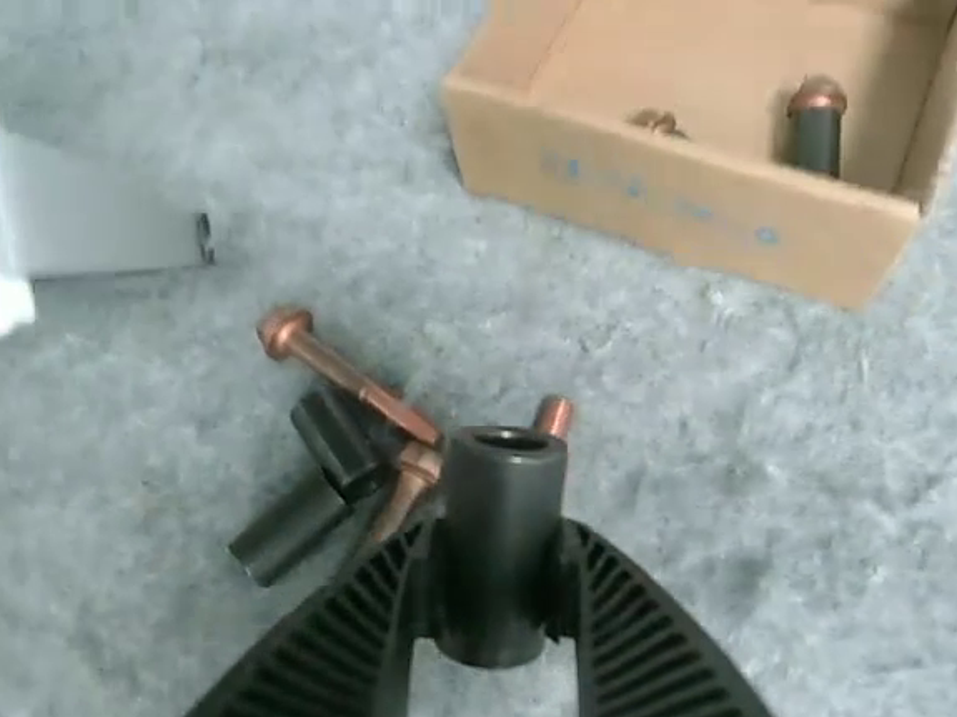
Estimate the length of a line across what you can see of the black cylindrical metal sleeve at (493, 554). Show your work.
True span ≈ 3.9 cm
Edges: (479, 665), (511, 428)
Span in the image = √((511 − 479)² + (665 − 428)²) = 239 px
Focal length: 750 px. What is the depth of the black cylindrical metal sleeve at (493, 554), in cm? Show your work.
Depth = focal length × true span / span in the image = 750 × 3.9 / 239 = 12.2 cm
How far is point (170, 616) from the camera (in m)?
0.224
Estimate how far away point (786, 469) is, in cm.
22.8
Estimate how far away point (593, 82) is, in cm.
30.2
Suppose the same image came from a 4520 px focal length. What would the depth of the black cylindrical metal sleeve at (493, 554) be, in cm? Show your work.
Depth = focal length × true span / span in the image = 4520 × 3.9 / 239 = 73.8 cm
